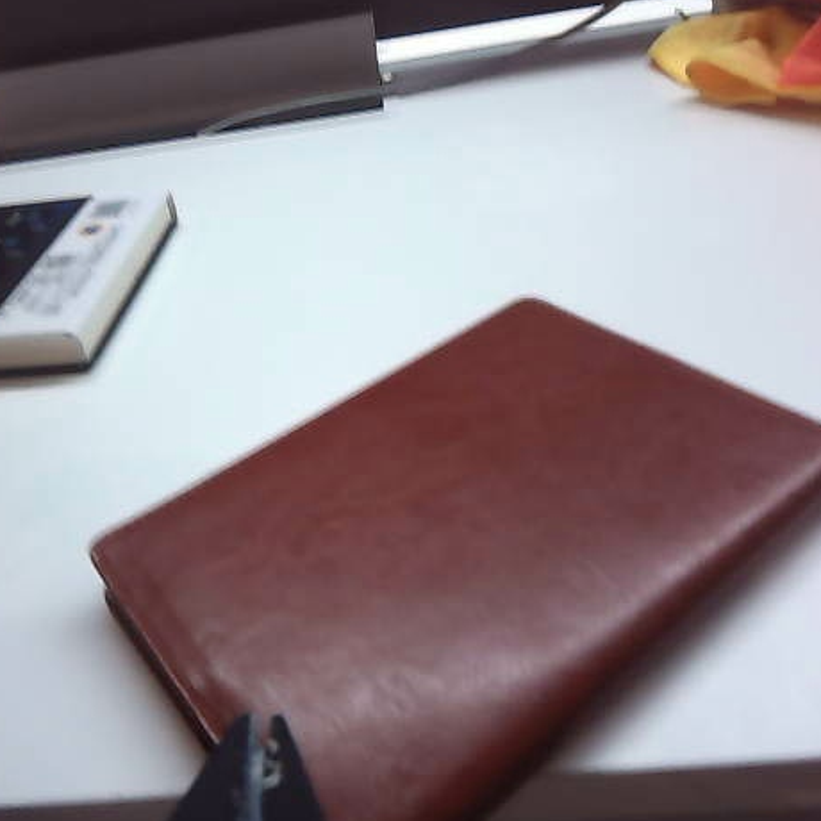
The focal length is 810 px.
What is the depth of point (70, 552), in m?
0.307
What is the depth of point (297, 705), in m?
0.216
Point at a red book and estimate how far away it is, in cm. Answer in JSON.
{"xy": [480, 547], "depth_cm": 25.0}
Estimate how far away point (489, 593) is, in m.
0.235
